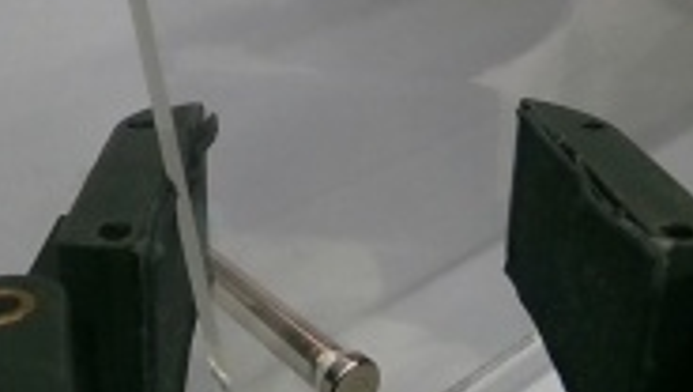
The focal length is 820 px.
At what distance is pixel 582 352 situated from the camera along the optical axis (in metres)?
0.087

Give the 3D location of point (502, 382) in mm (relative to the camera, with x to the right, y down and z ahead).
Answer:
(28, 34, 156)

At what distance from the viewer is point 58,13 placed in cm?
16.0

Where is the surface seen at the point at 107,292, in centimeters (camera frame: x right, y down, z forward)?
(-2.1, 0.8, 7.1)

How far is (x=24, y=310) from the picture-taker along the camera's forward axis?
6.4 centimetres

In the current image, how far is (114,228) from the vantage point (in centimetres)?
7.4

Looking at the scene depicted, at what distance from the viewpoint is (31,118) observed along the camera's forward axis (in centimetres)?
14.7

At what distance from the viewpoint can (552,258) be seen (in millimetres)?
92

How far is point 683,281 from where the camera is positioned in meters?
0.073

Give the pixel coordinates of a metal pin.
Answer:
[284, 333]

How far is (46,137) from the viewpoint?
14.7 centimetres
